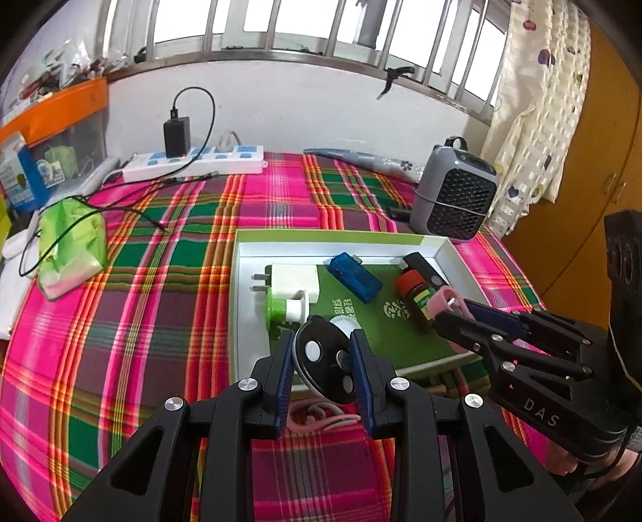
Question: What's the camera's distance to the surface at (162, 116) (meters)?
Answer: It's roughly 0.392 m from the lens.

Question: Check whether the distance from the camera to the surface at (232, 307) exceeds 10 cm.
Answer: yep

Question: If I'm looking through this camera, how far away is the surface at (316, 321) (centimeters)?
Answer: It's roughly 11.5 cm from the lens.

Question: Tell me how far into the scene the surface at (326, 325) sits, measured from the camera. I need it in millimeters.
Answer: 117 mm, roughly.

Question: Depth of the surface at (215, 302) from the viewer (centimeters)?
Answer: It's 19.7 cm away.

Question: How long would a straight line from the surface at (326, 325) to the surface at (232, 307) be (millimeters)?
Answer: Approximately 82 mm.

